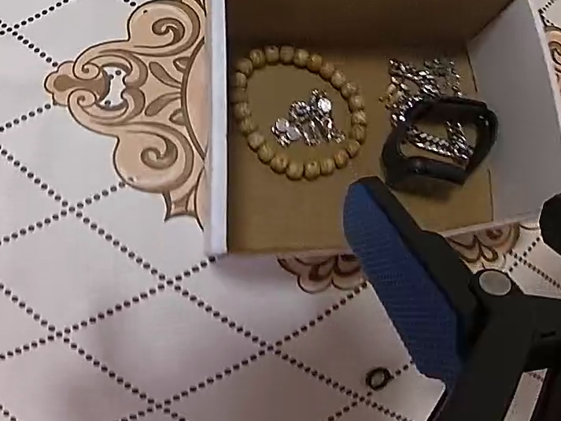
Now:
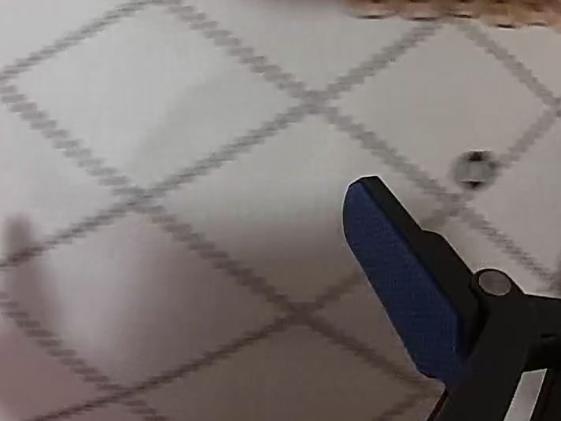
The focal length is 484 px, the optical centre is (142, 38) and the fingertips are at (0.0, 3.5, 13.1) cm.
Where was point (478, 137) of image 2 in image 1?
[382, 358]
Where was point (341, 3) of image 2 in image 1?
[294, 284]
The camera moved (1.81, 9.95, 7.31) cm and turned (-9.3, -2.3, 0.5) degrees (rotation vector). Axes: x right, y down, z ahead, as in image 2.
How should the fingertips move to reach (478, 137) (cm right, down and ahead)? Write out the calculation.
Same point in image 1: (382, 358)
Lens distortion: too large to triangulate
Depth by eye ≈ 13.6 cm
Right of the camera ≈ 11.7 cm
Down from the camera ≈ 3.4 cm
Offset = (right, down, depth) − fingertips = (11.7, 3.4, 13.6) − (0.0, 3.5, 13.1) = (11.7, -0.1, 0.5) cm
Would the fingertips close on that exact spot? no
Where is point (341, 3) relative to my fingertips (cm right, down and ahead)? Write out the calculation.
Same point in image 1: (294, 284)
Lens distortion: too large to triangulate
Depth by eye ≈ 15.5 cm
Right of the camera ≈ 6.8 cm
Down from the camera ≈ -1.2 cm
Offset = (right, down, depth) − fingertips = (6.8, -1.2, 15.5) − (0.0, 3.5, 13.1) = (6.8, -4.7, 2.4) cm
Would the fingertips close on that exact spot? no
